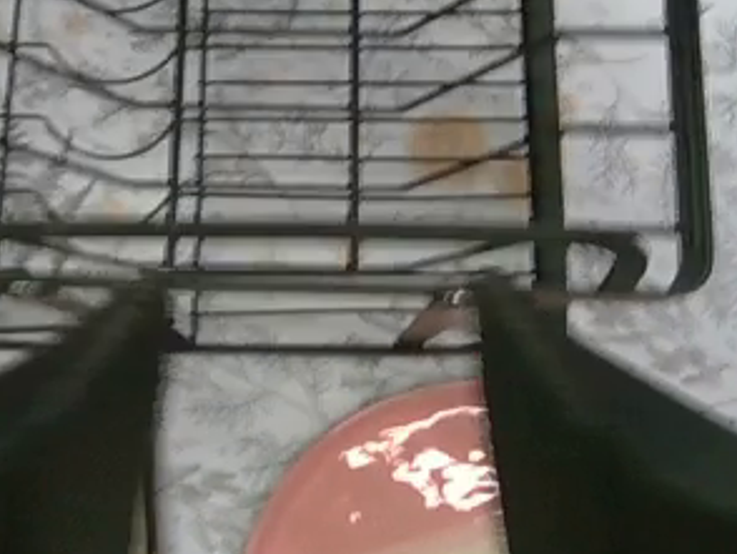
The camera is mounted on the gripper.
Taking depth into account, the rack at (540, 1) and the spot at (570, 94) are 2.6 in apart.
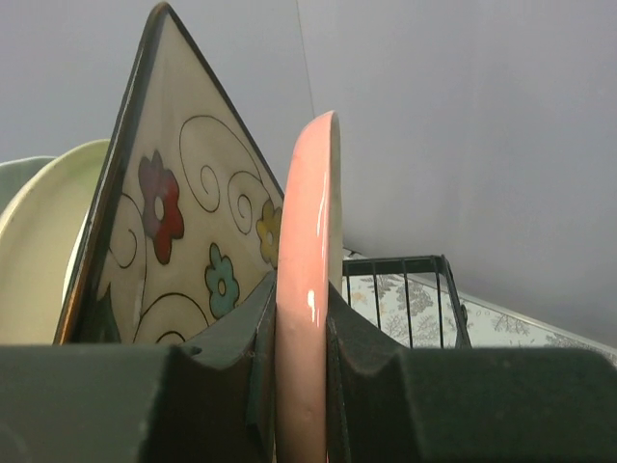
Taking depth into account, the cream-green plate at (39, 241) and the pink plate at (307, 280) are 4.4 in apart.
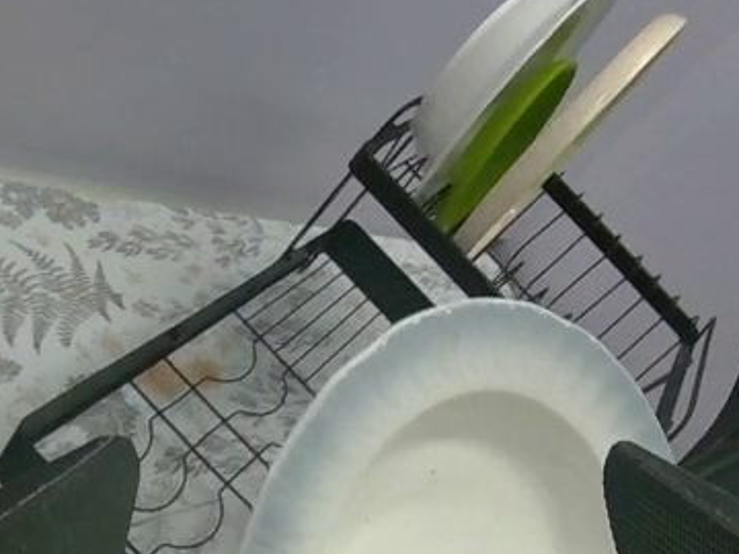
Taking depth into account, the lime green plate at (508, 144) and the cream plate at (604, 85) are 3.1 in apart.
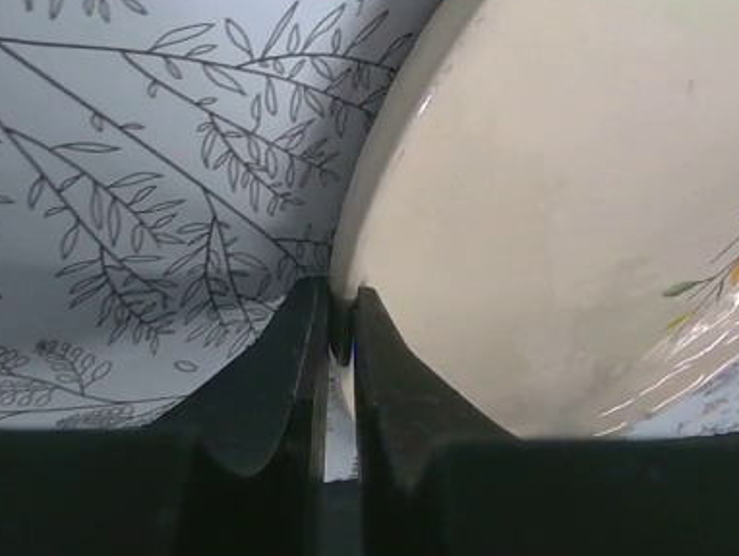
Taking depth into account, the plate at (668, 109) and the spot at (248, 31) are 3.8 in apart.
